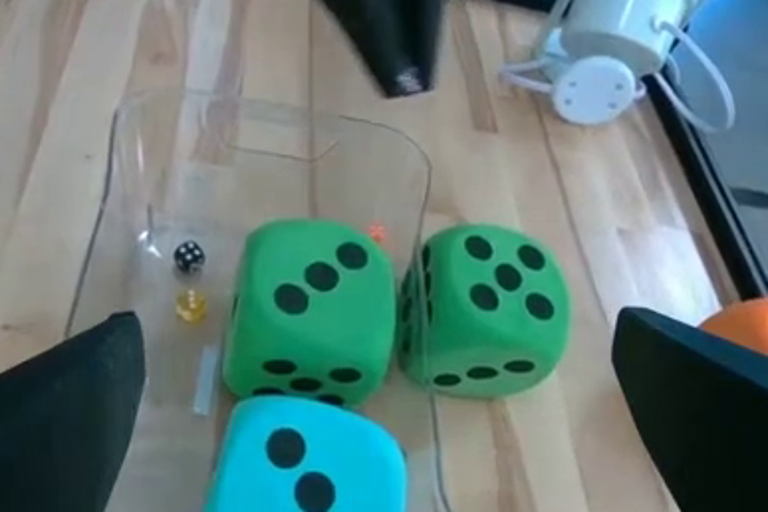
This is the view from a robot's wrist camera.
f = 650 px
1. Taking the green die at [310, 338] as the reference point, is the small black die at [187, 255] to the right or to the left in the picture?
left
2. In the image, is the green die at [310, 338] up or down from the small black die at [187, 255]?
down
